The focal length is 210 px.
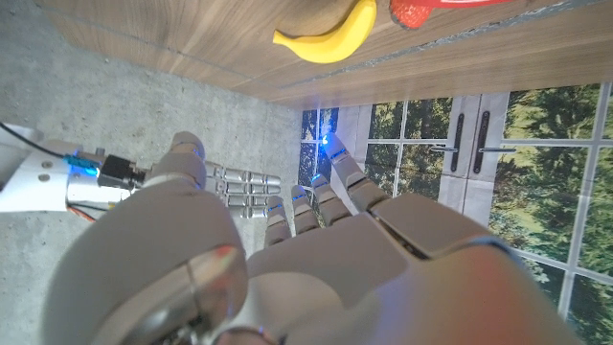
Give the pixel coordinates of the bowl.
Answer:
(450,7)

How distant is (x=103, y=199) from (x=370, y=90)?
0.555m

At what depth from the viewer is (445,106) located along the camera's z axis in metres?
0.522

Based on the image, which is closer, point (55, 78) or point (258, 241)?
point (55, 78)

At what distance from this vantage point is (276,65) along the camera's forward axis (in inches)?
18.75

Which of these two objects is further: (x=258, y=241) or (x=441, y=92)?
(x=258, y=241)

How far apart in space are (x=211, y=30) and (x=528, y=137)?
1.993 feet

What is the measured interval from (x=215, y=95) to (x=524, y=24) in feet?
2.516

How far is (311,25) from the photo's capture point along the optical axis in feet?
0.998

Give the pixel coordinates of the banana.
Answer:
(326, 40)

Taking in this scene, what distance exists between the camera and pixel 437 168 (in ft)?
1.750

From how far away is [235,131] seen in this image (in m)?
0.818

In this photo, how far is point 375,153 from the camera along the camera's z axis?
0.674 m

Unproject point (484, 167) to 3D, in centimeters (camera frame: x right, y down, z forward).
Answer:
(39.1, -2.0, 45.9)

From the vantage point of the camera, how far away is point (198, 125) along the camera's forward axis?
0.741 meters

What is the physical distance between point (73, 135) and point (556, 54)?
0.988m

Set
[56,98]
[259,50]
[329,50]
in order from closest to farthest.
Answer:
[329,50], [259,50], [56,98]

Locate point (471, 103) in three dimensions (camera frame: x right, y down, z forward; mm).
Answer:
(381, -151, 481)

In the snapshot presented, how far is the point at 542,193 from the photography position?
1.290ft
